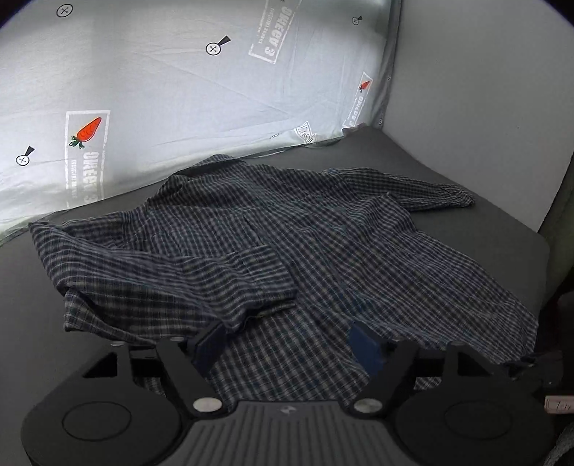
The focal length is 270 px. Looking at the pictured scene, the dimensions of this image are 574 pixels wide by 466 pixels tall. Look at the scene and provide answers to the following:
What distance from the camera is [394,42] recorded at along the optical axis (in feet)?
2.414

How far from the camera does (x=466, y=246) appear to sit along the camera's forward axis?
1.539 ft

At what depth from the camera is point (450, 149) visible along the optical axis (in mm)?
747

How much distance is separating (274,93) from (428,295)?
1.752 feet

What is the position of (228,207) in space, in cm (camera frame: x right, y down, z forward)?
(-9.9, -4.5, 45.5)

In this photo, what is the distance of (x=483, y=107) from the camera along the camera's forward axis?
0.596 metres

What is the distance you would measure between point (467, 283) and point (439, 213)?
25.0cm

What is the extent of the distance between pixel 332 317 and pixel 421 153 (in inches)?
32.00

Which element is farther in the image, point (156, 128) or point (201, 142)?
point (201, 142)

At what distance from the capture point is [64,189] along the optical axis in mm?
389

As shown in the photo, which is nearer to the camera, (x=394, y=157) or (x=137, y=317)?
(x=137, y=317)

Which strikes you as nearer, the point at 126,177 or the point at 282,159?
the point at 126,177

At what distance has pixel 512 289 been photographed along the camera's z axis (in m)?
0.376

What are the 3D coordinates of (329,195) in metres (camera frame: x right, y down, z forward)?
(0.085, -0.077, 0.544)

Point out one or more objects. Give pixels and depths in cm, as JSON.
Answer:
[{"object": "plain light wall", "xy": [488, 89], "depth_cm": 55.9}]

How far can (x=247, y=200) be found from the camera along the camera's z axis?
0.466 meters

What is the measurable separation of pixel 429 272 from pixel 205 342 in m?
0.381

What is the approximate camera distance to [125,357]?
0.242ft
